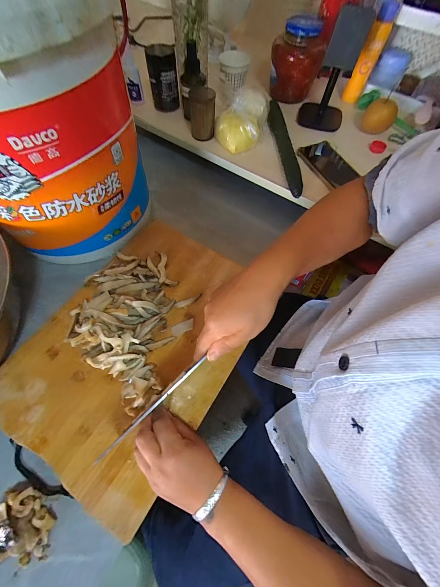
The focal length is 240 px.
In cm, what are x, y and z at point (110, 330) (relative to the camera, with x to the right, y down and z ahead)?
(-16.4, 5.5, 35.6)

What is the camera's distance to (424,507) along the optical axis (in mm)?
149

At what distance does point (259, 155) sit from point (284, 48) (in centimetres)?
29.8

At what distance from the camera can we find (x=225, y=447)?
3.062ft

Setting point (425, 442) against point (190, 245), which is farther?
point (190, 245)

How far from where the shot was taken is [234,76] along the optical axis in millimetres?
575

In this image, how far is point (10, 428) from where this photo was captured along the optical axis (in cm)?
31.7

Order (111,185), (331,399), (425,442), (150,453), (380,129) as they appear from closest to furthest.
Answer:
1. (425,442)
2. (331,399)
3. (150,453)
4. (111,185)
5. (380,129)

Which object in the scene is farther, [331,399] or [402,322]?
[331,399]

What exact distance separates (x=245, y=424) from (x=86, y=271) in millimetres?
846

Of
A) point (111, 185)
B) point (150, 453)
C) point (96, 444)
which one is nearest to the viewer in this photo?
point (150, 453)

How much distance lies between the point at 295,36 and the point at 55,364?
2.795 ft

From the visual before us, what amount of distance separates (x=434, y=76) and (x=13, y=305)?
1084 mm

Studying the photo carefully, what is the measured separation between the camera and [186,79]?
51.9 centimetres

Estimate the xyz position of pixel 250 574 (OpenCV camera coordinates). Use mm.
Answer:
(30, 273, 231)

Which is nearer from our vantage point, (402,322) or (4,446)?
(402,322)

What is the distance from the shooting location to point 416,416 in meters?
0.16

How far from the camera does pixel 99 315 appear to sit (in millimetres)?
358

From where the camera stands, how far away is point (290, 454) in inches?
12.76

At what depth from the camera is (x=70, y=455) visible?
30.5 cm

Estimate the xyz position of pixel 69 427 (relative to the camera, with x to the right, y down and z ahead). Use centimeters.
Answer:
(-20.2, 17.9, 31.9)

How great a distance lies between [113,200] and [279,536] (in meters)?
0.48

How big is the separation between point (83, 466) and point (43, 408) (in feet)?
0.32
